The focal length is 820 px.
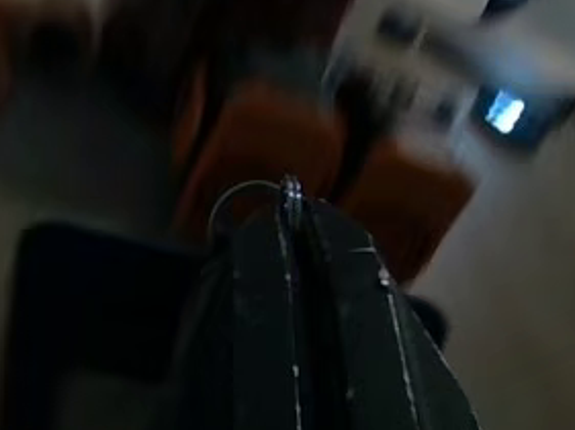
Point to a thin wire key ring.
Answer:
(252, 197)

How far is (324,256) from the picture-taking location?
0.085m

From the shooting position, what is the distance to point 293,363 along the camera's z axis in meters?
0.073

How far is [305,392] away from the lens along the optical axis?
0.233 feet

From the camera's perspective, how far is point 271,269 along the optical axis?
84 millimetres

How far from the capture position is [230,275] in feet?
0.267

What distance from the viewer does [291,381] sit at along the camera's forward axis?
0.071 meters

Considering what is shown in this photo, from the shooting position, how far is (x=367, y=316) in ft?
0.252

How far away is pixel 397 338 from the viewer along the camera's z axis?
0.075m
